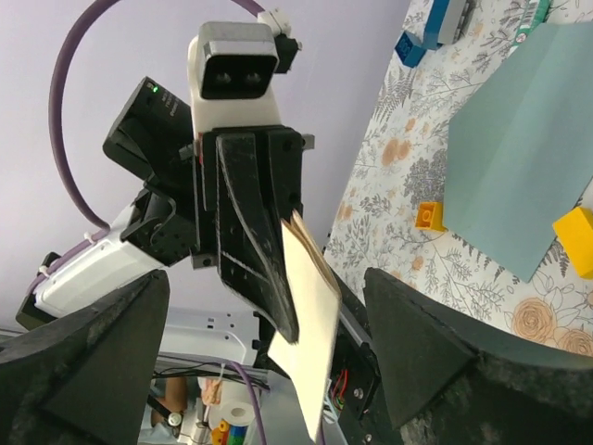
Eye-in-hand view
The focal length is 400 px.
the yellow block at column 589, row 249 distance from fingertips (inches) = 10.7
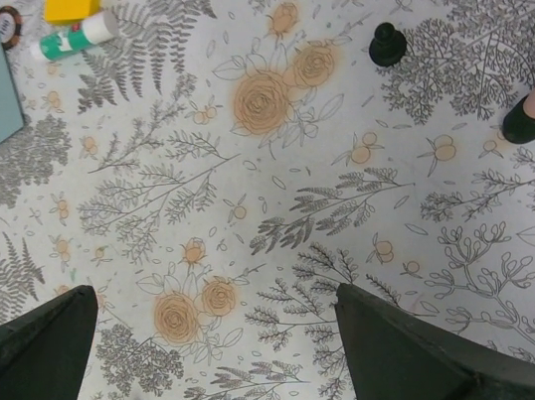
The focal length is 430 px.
the glue stick distance from fingertips (inches) = 10.9
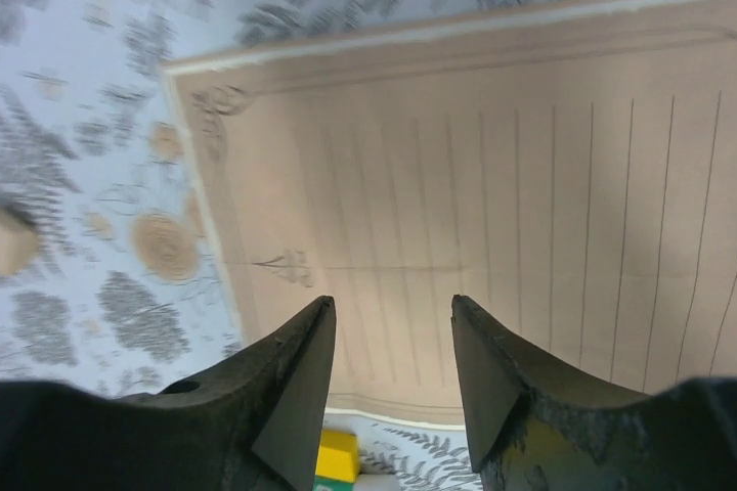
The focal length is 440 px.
the yellow block distance from fingertips (inches) = 5.6
